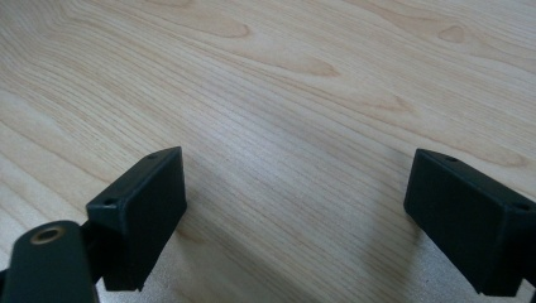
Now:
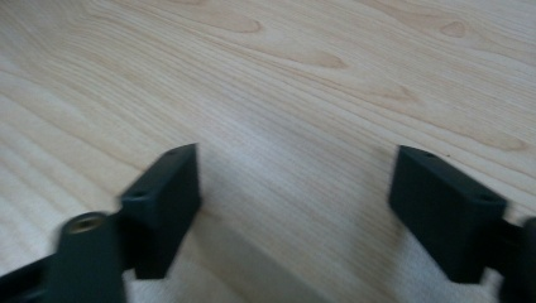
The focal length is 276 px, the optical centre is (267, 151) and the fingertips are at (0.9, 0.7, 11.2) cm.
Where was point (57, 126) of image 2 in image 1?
[31, 140]
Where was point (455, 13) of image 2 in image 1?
[454, 16]
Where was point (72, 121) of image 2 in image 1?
[48, 135]
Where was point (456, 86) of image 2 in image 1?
[454, 96]
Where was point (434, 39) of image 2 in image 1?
[431, 45]
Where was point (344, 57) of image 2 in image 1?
[336, 64]
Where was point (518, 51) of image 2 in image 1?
[519, 57]
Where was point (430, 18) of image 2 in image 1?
[427, 22]
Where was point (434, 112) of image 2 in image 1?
[429, 125]
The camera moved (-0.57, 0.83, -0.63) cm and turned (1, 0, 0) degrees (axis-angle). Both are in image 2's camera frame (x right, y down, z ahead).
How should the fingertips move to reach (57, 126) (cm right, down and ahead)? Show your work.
In image 1: (31, 140)
Lens distortion: small
Corrected for the turn = (31, 140) rotated by (-1, 0, 0) degrees = (31, 145)
Shift in x = 31 - 57 = -26 px
Pixels from centre = 31 - 267 = -236 px
Depth = (focal length * move right - pixels from centre * move ahead) / shift = (276 * (-0.57) - (-236) * (-0.63)) / (-26) = (-157.32 - 148.68) / (-26) = -306 / (-26) = 11.8 cm
Right of the camera = (x - centre x) * depth / focal length = (57 - 267) * 11.8 / 276 = -9.0 cm
Down from the camera = (y - centre y) * depth / focal length = (126 - 151) * 11.8 / 276 = -1.1 cm
From the fingertips = (right, down, depth) - fingertips = (-9.0, -1.1, 11.8) - (0.9, 0.7, 11.2) = (-9.9, -1.8, 0.6) cm
Between the fingers? no
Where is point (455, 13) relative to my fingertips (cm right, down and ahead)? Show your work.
In image 1: (454, 16)
Lens distortion: small
Corrected for the turn = (454, 16) rotated by (-1, 0, 0) degrees = (452, 22)
Shift in y = 22 - 13 = 9 px, too small to triangulate
Estimated depth ~ 15.7 cm
Right of the camera ~ 10.8 cm
Down from the camera ~ -8.0 cm
From the fingertips = (right, down, depth) - fingertips = (10.8, -8.0, 15.7) - (0.9, 0.7, 11.2) = (9.9, -8.7, 4.5) cm
Between the fingers? no
